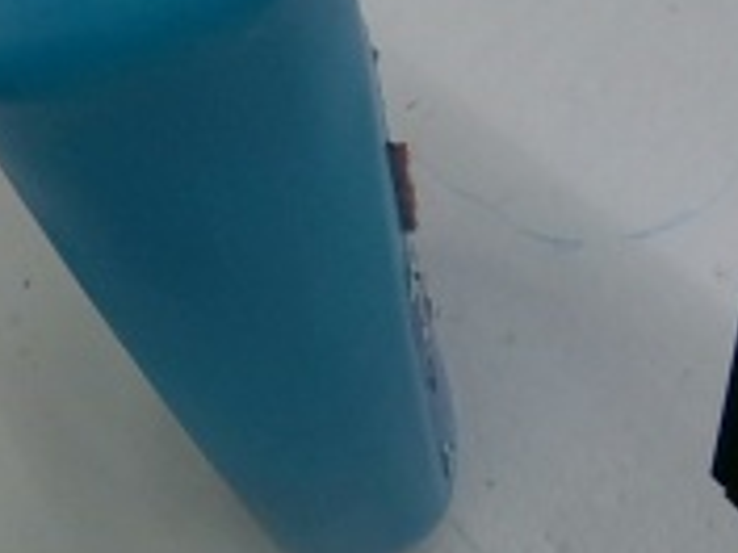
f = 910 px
From the lens, point x=442, y=349 is about 9 inches away.
The camera depth at point x=622, y=408 is 8 inches.
The distance between the camera and point x=44, y=136 comes out to 3 inches.
Behind point x=341, y=358, at a greater camera distance, sits point x=622, y=182, by 5 inches.
From where the picture was taken, point x=140, y=27 is about 3 inches away.
